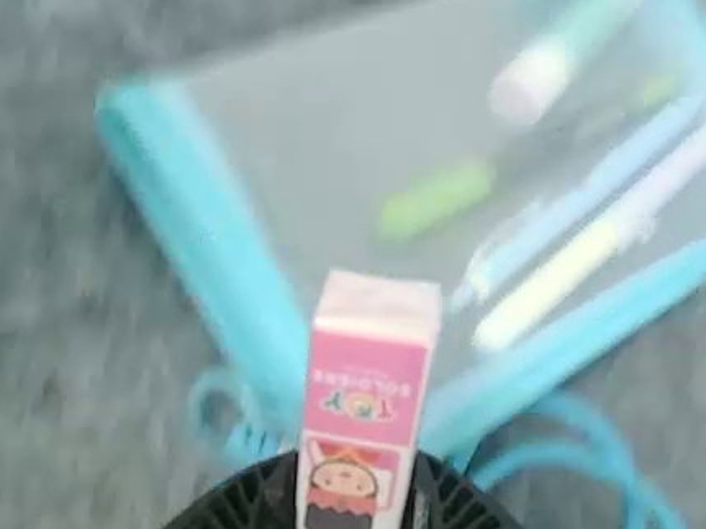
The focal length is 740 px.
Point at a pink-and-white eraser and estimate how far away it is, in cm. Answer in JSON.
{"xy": [367, 382], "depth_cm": 10.4}
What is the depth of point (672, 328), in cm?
24.4
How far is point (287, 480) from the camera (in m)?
0.119
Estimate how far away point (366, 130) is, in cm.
23.3
